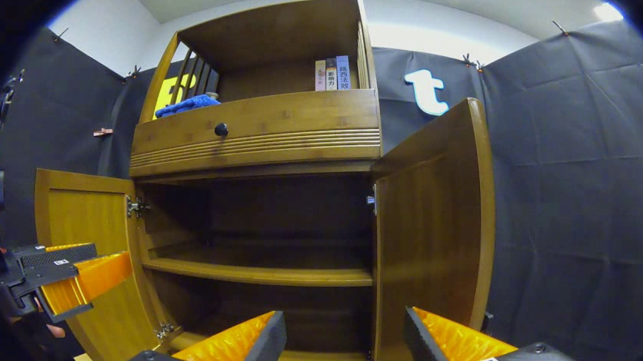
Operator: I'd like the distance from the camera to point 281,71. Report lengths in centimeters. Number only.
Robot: 85.3
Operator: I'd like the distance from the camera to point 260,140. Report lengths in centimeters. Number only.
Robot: 43.3
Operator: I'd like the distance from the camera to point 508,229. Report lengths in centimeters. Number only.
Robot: 80.1
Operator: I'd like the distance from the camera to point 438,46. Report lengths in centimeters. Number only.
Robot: 105.2
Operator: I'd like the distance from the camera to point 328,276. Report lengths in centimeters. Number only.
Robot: 41.9
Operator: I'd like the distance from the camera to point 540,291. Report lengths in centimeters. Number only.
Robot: 54.9
